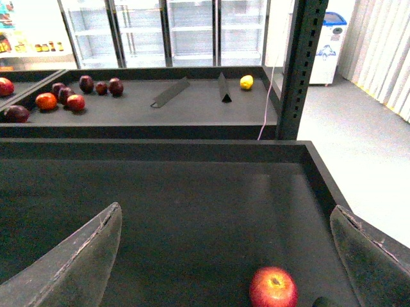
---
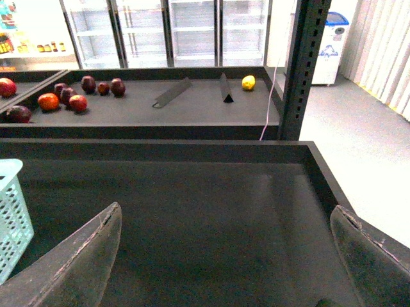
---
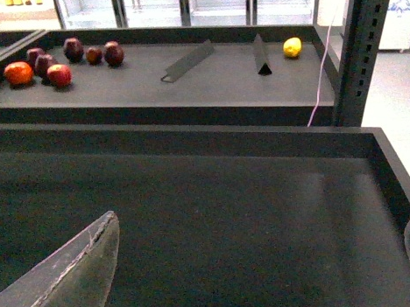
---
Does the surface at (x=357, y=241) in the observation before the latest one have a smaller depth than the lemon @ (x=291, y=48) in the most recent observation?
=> yes
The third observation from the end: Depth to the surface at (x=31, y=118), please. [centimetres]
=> 112.6
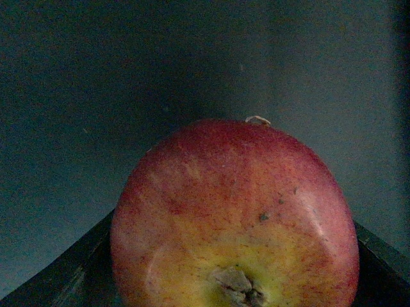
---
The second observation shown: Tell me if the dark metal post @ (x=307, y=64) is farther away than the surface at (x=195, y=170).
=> no
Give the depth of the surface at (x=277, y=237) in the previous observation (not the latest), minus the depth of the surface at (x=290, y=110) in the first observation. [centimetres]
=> -14.5
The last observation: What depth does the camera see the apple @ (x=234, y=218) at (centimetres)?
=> 5.8
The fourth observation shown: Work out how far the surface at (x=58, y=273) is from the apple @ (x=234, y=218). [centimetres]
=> 4.5
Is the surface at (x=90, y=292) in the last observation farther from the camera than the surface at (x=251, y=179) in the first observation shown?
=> no
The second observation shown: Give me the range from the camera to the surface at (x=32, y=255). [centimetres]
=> 52.8
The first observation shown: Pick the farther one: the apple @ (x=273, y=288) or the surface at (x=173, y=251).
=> surface at (x=173, y=251)
